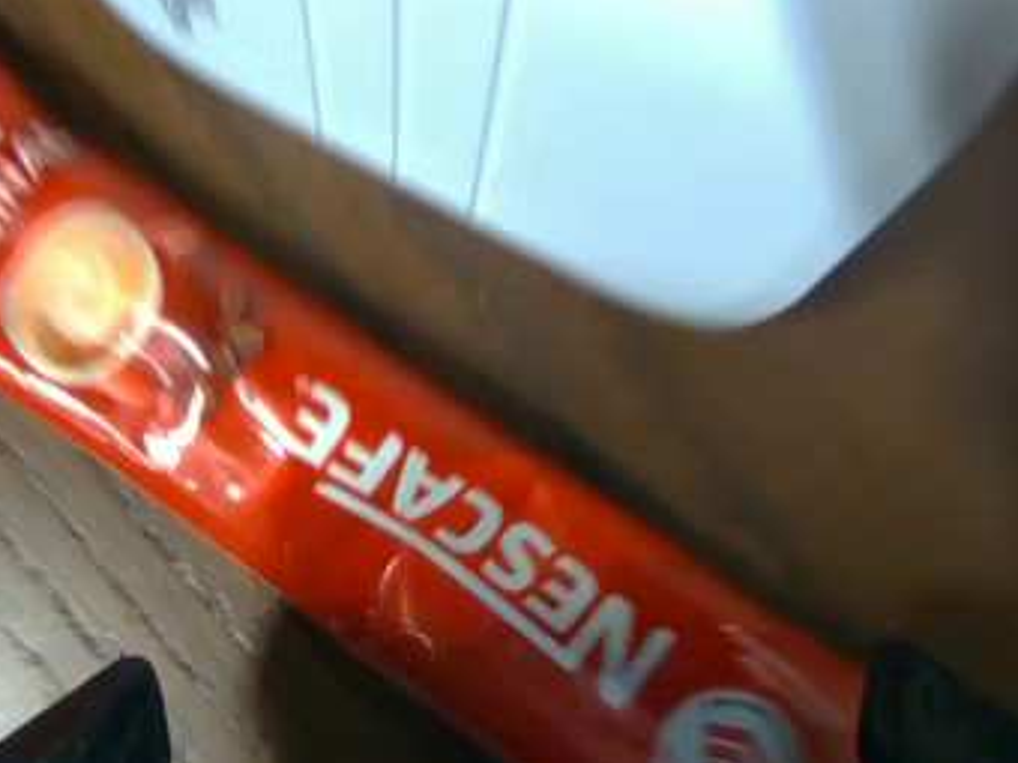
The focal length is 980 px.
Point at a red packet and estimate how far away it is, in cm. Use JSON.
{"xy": [645, 695], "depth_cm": 10.3}
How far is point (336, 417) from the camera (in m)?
0.109
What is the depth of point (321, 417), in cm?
10.9
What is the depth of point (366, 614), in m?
0.106
